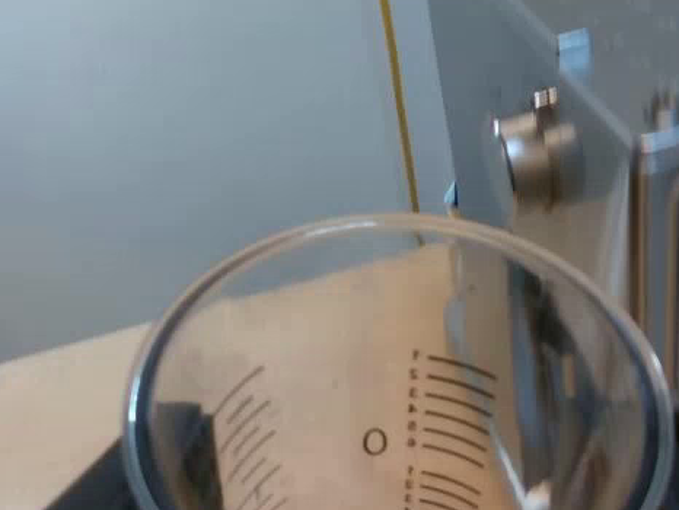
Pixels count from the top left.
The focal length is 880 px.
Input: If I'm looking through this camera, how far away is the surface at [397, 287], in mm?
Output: I'd say 112 millimetres.
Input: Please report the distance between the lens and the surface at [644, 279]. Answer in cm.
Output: It's about 24.9 centimetres away.
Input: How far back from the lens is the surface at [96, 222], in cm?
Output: Close to 118.3 centimetres.
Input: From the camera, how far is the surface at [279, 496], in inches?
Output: It's roughly 4.8 inches from the lens.
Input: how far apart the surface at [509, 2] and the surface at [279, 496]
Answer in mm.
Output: Looks like 229 millimetres.
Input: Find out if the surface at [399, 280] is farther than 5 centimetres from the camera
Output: Yes
